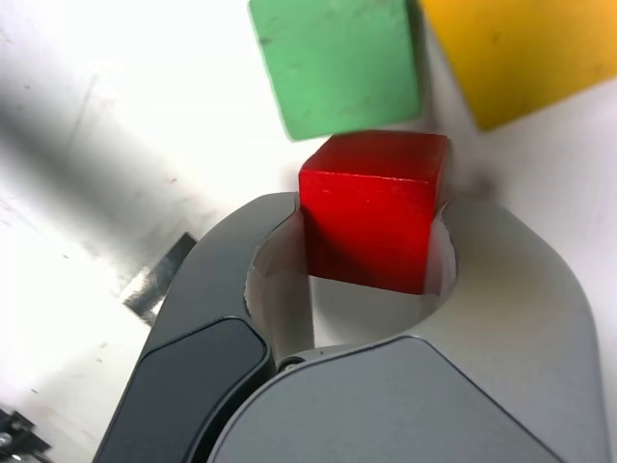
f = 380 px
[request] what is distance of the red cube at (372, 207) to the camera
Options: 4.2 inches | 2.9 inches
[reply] 4.2 inches
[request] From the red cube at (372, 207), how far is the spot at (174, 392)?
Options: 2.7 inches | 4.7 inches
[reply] 2.7 inches
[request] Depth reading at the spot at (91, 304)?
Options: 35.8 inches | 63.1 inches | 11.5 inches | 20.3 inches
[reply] 11.5 inches
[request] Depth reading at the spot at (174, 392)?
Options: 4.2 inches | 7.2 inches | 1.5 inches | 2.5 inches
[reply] 2.5 inches
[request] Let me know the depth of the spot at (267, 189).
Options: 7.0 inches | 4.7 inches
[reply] 7.0 inches
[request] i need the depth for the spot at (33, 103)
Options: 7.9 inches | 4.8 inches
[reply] 7.9 inches
